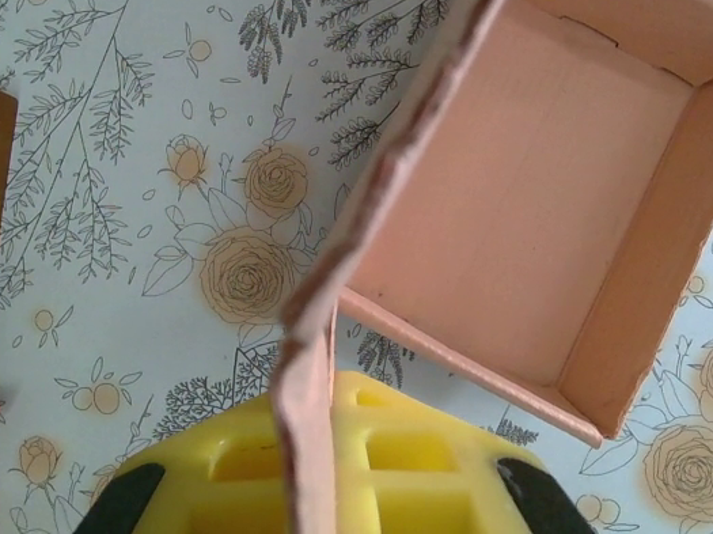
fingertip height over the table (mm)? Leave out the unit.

125

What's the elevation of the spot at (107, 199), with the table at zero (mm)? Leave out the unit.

0

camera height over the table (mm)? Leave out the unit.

220

